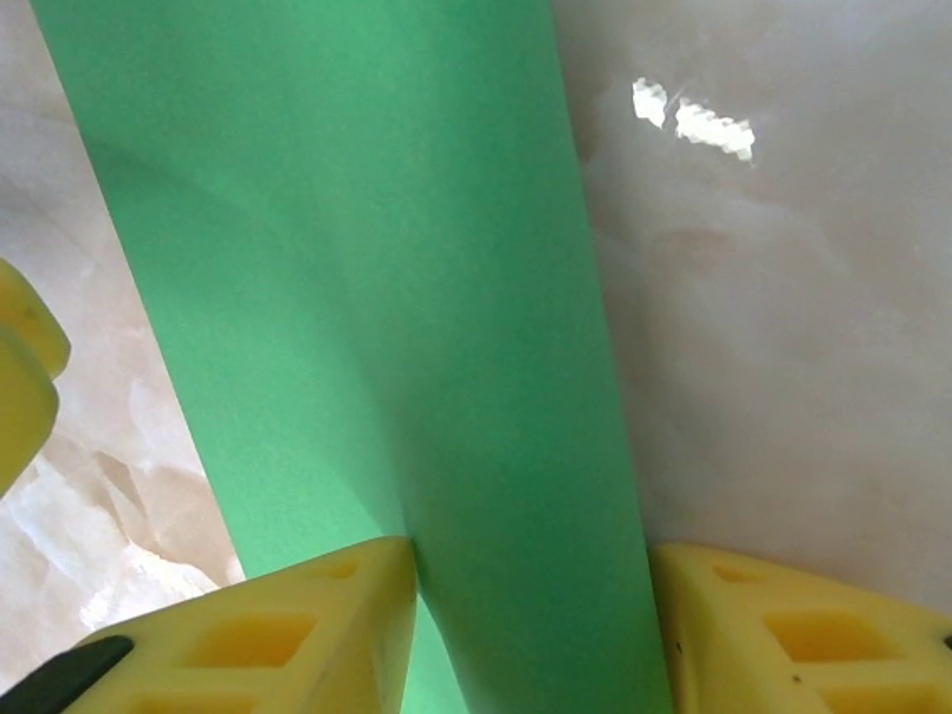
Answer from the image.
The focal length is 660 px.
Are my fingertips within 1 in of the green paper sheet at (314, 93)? no
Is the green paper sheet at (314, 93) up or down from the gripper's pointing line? up
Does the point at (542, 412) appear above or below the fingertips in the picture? above
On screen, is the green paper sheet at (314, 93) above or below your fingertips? above
